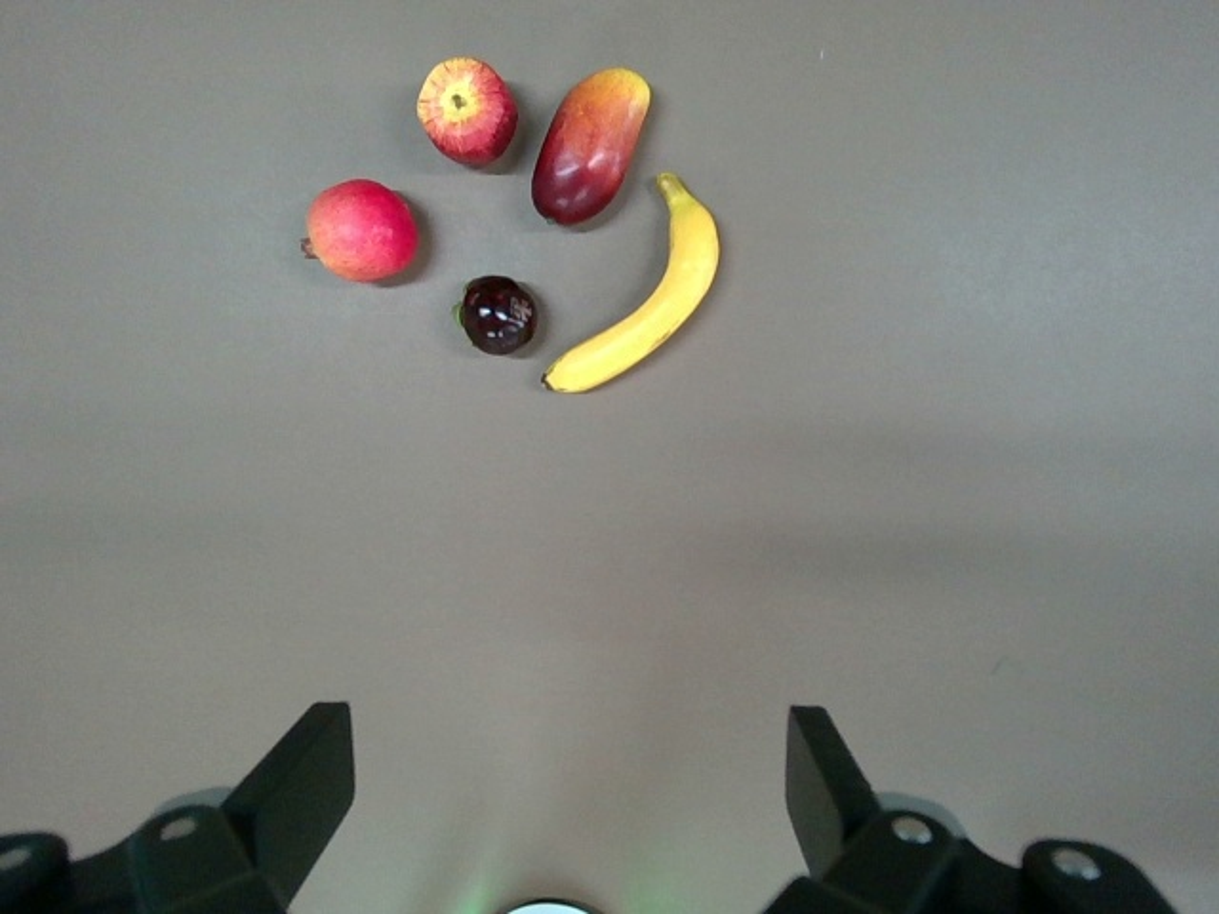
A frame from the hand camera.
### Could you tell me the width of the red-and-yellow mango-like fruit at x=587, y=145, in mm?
64 mm

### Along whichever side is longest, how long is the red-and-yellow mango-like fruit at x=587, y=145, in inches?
4.6 in

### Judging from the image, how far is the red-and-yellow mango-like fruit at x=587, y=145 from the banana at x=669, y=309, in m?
0.131 m

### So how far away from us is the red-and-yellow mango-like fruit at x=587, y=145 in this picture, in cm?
52.8 cm

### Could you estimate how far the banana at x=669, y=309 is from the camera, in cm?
56.5 cm

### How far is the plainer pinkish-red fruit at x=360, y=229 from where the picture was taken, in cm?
54.1 cm

